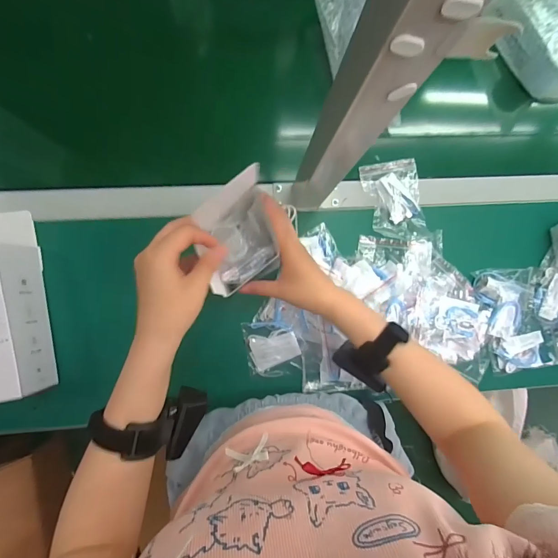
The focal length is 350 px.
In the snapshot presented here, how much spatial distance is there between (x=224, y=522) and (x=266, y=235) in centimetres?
24.9

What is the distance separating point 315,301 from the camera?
385mm

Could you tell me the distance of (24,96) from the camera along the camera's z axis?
763 mm

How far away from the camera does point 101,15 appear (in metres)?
0.764

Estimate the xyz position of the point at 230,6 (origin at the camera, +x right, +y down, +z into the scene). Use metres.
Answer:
(-0.086, -0.480, 0.642)

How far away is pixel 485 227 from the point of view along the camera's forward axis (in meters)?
0.681

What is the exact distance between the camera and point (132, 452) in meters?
0.295

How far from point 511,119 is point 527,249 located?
232mm

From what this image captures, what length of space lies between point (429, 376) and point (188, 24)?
2.372 feet

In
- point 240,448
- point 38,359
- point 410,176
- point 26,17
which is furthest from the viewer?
point 26,17

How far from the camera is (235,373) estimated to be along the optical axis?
20.09 inches

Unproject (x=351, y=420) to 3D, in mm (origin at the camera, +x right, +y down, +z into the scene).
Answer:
(90, 176, 421)

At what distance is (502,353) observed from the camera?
1.767 ft

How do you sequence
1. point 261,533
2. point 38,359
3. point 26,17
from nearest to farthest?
point 261,533, point 38,359, point 26,17

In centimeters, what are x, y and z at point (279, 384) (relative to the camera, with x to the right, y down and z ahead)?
(0.1, 16.0, 51.7)

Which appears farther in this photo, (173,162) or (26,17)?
(173,162)

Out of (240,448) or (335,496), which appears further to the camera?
(240,448)

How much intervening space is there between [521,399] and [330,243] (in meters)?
1.024

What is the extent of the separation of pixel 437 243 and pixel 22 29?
2.874ft

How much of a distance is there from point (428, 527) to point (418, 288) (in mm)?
366

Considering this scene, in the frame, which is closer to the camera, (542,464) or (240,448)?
(542,464)

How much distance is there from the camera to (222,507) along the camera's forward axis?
0.215 m

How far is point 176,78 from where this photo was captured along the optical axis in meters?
0.866
